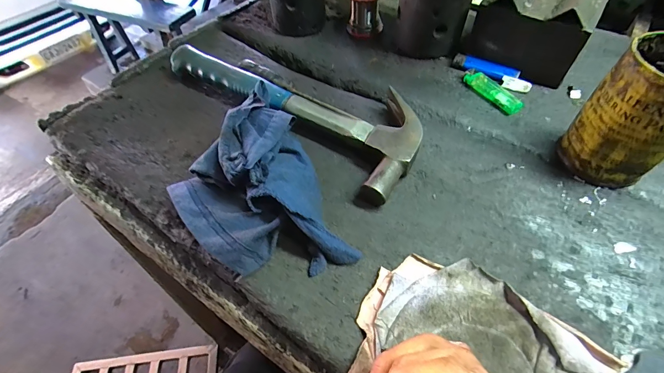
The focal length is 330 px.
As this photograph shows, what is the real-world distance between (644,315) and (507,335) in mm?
112

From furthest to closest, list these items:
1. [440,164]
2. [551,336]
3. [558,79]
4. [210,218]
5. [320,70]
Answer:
[320,70], [558,79], [440,164], [210,218], [551,336]

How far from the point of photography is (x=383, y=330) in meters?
0.245

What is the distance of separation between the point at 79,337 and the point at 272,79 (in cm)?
117.8

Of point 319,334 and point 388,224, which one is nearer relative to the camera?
point 319,334

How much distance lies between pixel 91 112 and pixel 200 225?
0.257 metres

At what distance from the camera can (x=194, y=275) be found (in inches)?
12.34

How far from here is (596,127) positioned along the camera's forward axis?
0.294 m

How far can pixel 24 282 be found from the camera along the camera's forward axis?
46.63 inches

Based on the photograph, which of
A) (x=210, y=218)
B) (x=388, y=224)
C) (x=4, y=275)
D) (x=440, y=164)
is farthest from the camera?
(x=4, y=275)

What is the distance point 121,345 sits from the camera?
1059 mm

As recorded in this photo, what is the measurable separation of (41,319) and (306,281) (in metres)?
1.323

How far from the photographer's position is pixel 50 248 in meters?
1.231

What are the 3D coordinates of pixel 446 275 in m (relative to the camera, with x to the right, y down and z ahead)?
(0.093, 0.072, 0.271)

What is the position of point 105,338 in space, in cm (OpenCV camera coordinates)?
(-73.1, 49.1, 107.8)

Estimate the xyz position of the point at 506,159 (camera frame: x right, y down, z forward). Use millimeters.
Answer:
(179, -27, 342)

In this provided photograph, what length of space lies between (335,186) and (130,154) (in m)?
0.236

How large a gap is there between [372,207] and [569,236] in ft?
0.567

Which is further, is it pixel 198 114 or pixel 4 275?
pixel 4 275

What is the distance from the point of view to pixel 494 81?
15.75 inches

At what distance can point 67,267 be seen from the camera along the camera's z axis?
1.214m

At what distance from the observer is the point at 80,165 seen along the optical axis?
37.0 centimetres

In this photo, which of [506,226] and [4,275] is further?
[4,275]
